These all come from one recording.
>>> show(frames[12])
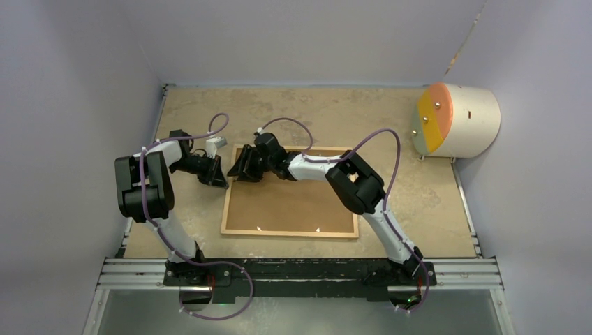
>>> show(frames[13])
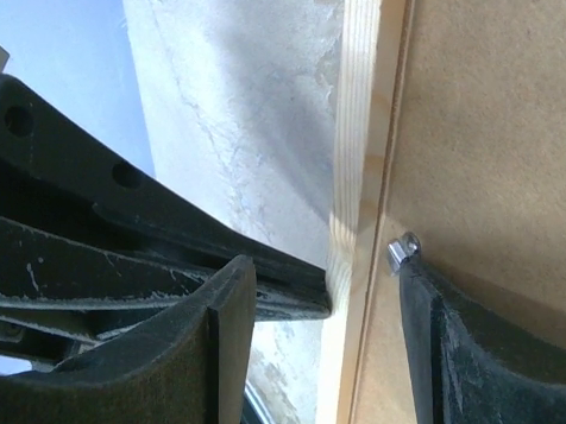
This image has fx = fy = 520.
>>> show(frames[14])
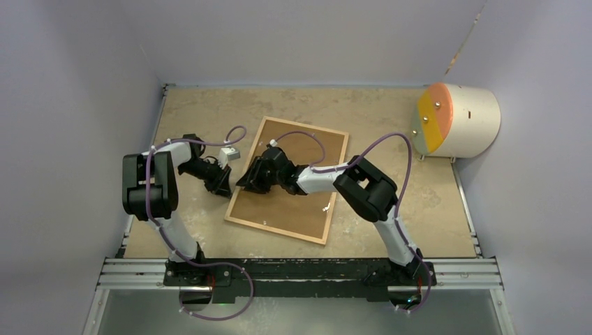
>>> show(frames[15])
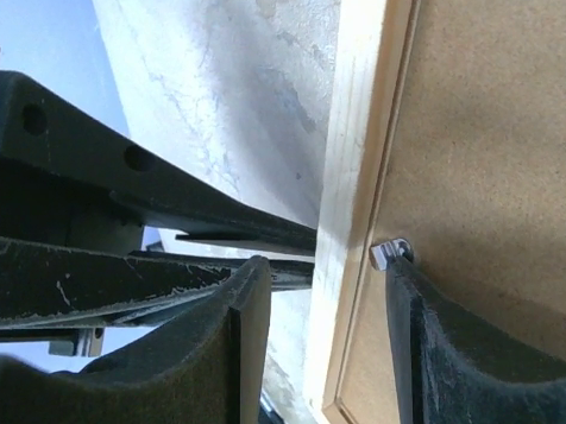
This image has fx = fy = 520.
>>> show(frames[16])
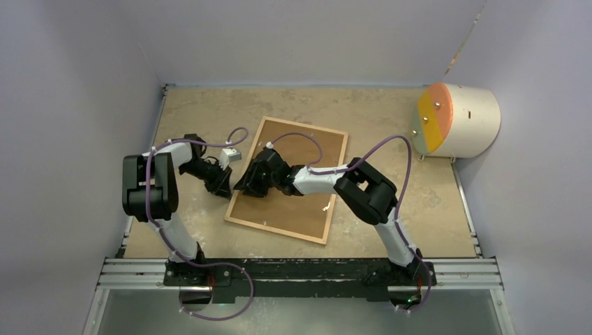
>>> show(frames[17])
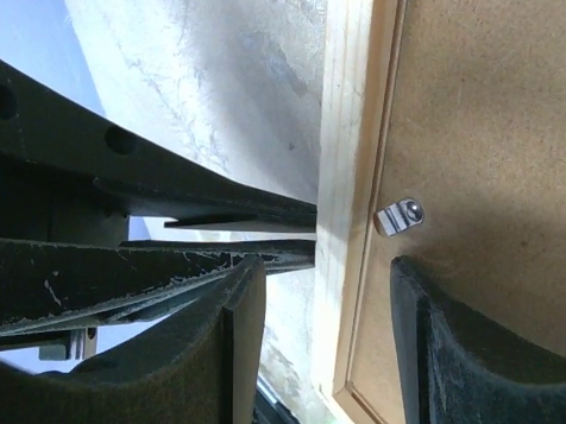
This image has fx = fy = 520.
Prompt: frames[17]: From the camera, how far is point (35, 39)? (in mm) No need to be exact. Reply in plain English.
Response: Point (35, 39) sits 426mm from the camera.

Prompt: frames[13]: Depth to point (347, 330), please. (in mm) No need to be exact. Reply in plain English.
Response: Point (347, 330) sits 185mm from the camera.

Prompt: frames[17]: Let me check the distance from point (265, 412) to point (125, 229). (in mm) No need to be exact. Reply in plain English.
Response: Measured in 3D, the distance from point (265, 412) to point (125, 229) is 256mm.

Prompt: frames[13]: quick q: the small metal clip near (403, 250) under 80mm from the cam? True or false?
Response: false

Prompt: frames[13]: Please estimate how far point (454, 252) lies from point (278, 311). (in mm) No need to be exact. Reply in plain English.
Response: Taking depth into account, point (454, 252) and point (278, 311) are 69mm apart.

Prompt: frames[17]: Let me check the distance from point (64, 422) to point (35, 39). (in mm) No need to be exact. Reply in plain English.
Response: The 3D distance between point (64, 422) and point (35, 39) comes to 446mm.

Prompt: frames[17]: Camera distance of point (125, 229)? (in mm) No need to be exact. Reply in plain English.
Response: Along the camera's viewing axis, point (125, 229) is 175mm out.

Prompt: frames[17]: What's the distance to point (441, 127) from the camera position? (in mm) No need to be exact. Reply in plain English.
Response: Seen from the camera, point (441, 127) lies at a depth of 116mm.

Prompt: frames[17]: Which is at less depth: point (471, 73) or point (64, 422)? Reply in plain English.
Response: Between point (471, 73) and point (64, 422), the one more in the foreground is point (64, 422).

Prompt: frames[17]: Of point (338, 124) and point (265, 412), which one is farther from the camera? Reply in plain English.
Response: Comparing point (265, 412) with point (338, 124), the object at greater depth is point (265, 412).

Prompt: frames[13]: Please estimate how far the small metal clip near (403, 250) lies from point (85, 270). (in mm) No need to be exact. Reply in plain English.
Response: A string stretched from the small metal clip near (403, 250) to point (85, 270) would measure 88mm.

